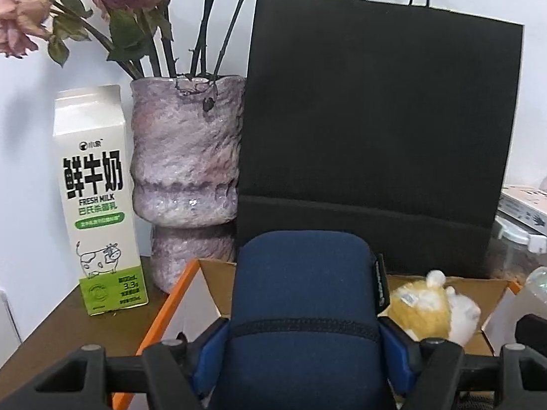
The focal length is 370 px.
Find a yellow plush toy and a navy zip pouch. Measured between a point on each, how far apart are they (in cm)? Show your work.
Yellow plush toy: at (419, 308), depth ≈ 25.2 cm
Navy zip pouch: at (302, 290), depth ≈ 14.4 cm
Gap in the image plane ≈ 8.8 cm
Depth gap = 25.2 - 14.4 = 10.8 cm
Straight-line distance = √(gap in the image plane² + depth gap²) = √(8.8² + 10.8²) = 13.9 cm
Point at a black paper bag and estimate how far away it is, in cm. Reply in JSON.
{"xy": [377, 126], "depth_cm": 31.9}
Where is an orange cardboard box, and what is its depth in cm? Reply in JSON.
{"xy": [168, 315], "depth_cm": 26.4}
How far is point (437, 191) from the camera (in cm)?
33.0
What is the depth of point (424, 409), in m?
0.067
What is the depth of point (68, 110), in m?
0.286
